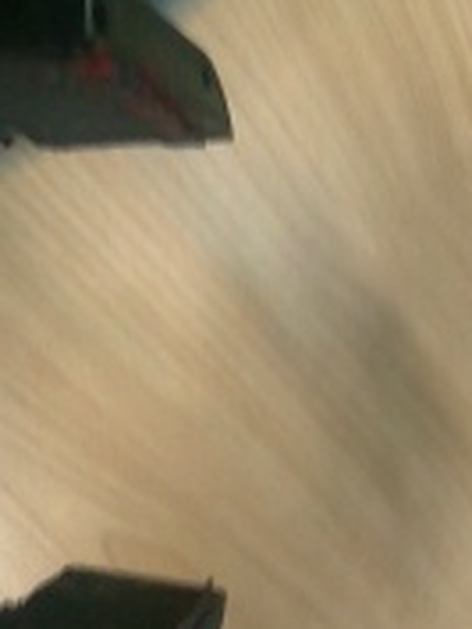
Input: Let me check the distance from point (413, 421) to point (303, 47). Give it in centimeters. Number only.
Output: 14.6
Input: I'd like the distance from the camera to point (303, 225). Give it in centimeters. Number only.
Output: 25.0
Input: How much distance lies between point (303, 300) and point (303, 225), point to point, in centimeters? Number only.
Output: 2.5
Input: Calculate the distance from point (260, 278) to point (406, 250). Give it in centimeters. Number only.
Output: 6.3
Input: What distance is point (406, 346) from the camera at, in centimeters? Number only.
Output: 28.9
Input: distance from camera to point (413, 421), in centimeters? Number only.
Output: 30.0
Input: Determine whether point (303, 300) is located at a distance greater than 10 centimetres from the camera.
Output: Yes.
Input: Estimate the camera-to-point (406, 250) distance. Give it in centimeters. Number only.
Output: 27.8
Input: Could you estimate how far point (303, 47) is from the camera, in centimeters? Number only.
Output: 23.5
